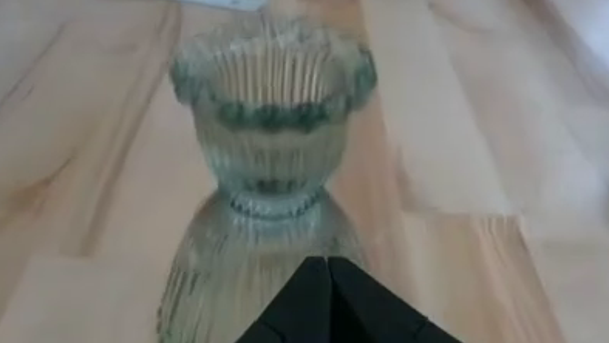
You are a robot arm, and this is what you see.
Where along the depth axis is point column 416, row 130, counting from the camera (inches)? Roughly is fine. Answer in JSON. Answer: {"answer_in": 9}
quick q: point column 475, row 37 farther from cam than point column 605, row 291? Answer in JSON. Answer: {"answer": true}
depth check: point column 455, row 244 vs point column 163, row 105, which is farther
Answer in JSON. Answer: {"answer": "point column 163, row 105"}
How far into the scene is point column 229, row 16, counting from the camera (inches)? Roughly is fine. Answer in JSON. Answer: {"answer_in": 13}
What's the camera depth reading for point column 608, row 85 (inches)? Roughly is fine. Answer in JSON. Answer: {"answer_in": 11}
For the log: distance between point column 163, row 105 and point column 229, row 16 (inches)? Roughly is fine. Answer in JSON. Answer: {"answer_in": 4}
